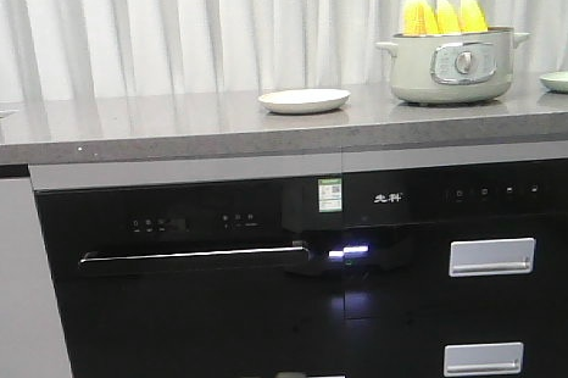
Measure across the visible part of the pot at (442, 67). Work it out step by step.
True size ≈ 23.0 cm
Endpoints: (391, 71), (512, 62)
Size in pixels = √((512 - 391)² + (71 - 62)²) = 121 px
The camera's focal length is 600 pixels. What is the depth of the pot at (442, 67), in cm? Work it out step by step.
Distance from the camera = focal length × true size / size in pixels = 600 × 23.0 / 121 = 114.0 cm
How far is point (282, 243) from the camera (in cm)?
119.6
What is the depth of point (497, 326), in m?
1.264
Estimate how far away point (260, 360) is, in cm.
130.9
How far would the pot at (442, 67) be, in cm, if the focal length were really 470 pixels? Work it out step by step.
Distance from the camera = focal length × true size / size in pixels = 470 × 23.0 / 121 = 89.3 cm
